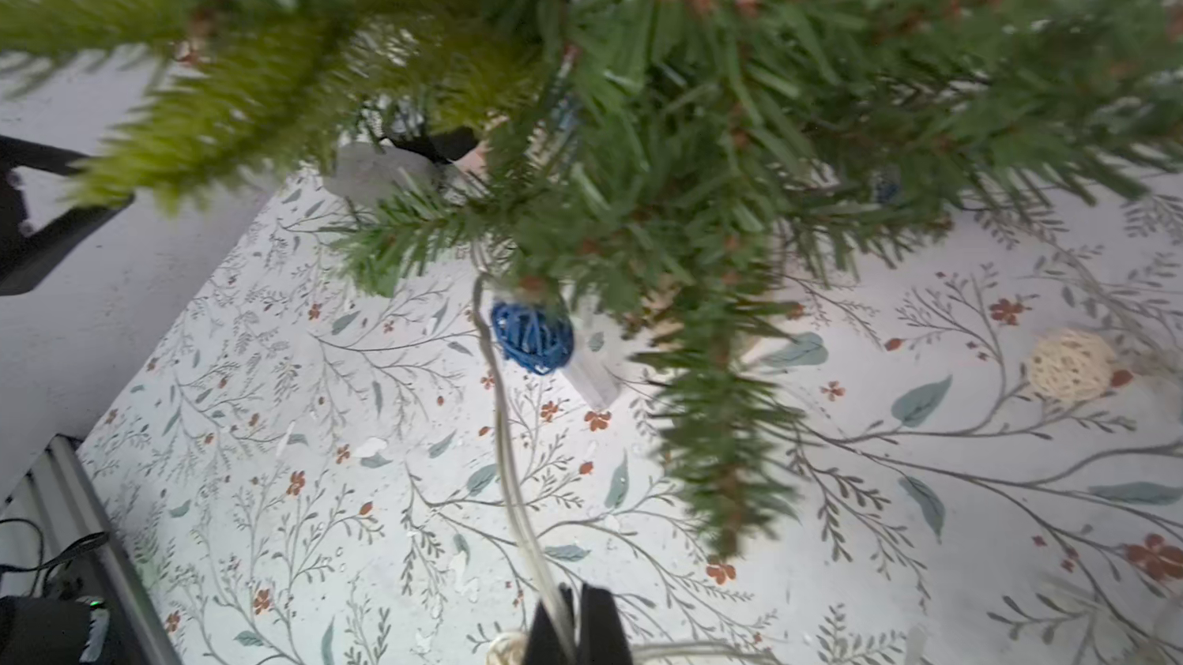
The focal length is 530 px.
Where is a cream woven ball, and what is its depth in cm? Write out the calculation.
Location: (1070, 371)
Endpoints: (1064, 402), (1078, 331)
Size in pixels = √((1078 - 1064)² + (402 - 331)²) = 72 px
Real size ≈ 2.9 cm
Distance = focal length · real size / size in pixels = 530 · 2.9 / 72 = 21.3 cm
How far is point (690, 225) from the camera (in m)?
0.111
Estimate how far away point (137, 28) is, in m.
0.094
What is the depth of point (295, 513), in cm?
40.4
